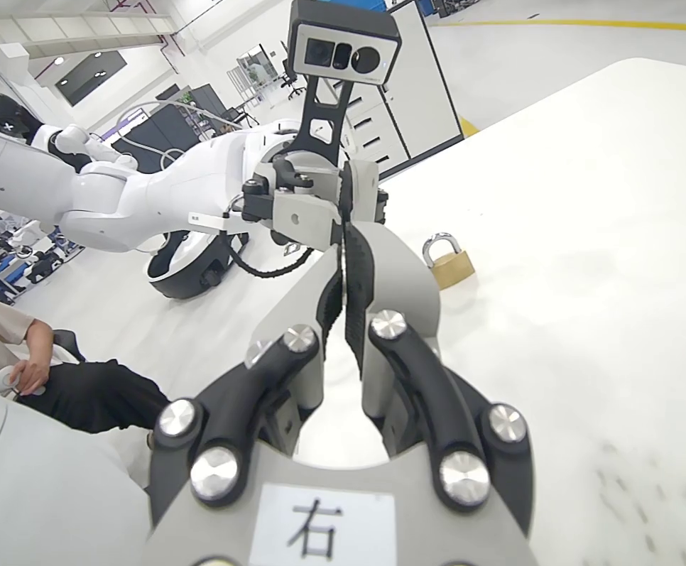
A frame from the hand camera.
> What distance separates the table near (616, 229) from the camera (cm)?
around 30.3 cm
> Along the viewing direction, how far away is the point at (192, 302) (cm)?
around 236.9 cm
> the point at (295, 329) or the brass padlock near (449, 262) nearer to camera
the point at (295, 329)
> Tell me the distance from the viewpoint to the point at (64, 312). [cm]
around 357.7 cm
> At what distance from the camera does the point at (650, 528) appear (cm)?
around 17.3 cm
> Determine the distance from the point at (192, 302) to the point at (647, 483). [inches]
around 98.6 in
